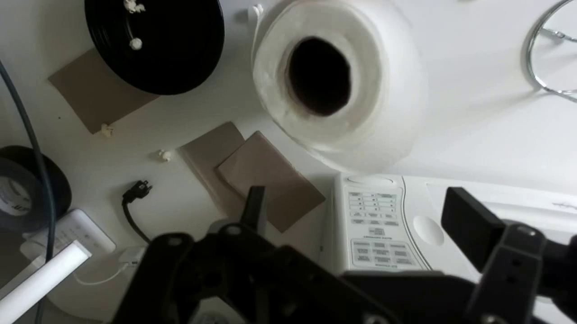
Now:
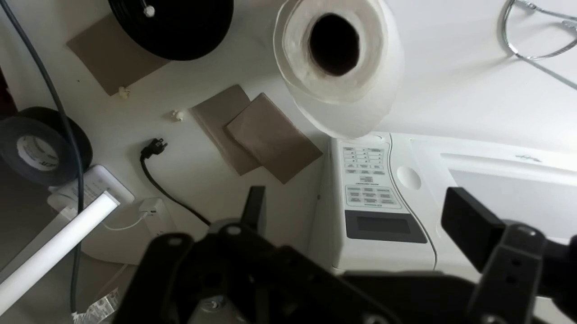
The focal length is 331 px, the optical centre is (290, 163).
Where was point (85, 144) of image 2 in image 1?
[64, 186]
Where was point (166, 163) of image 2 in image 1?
[150, 207]
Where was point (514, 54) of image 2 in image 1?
[542, 87]
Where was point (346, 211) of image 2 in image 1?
hidden
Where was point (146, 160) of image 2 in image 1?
[129, 204]
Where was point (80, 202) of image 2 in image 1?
[49, 250]
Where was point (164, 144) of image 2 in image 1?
[148, 186]
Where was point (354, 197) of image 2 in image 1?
[362, 255]
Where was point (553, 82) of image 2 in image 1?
out of view
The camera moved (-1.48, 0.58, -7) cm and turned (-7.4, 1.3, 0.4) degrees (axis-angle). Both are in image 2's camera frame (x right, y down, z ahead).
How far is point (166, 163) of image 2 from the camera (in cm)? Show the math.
Same point in image 1: (150, 207)
Lens distortion: small
Without the rotation = (150, 207) rotated by (7.4, -1.3, -0.4) degrees = (143, 165)
Shift in x = 143 − 166 = -23 px
Pixels from centre = 143 − 290 = -147 px
Depth = (focal length × move right − pixels from centre × move ahead) / shift = (331 × (-1.48) − (-147) × (-7)) / (-23) = (-489.88 − 1029) / (-23) = -1518.88 / (-23) = 66.0 cm
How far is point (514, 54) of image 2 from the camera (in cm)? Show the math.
Same point in image 1: (542, 87)
Lens distortion: small
Without the rotation = (542, 87) rotated by (7.4, -1.3, -0.4) degrees = (539, 40)
Shift in x = 539 − 514 = 25 px
Pixels from centre = 539 − 290 = 249 px
Depth = (focal length × move right − pixels from centre × move ahead) / shift = (331 × (-1.48) − 249 × (-7)) / 25 = (-489.88 − (-1743)) / 25 = 1253.12 / 25 = 50.1 cm
